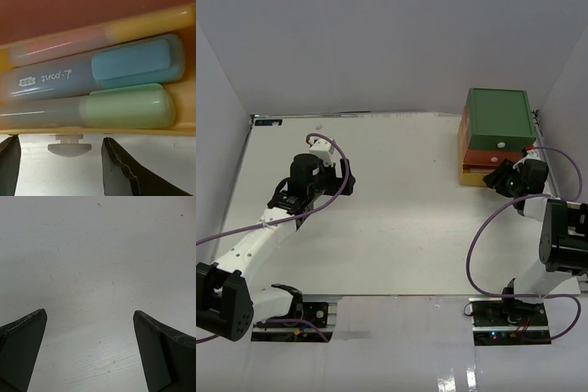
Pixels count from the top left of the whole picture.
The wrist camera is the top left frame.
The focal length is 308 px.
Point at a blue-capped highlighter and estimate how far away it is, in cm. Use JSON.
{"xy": [92, 75], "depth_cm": 15.9}
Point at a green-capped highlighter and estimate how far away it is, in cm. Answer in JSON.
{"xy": [80, 113], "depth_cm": 15.9}
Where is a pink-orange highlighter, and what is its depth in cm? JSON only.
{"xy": [103, 36], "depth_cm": 15.1}
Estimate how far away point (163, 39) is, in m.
0.14
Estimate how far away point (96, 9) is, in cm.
8.7
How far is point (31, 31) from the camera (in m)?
0.10
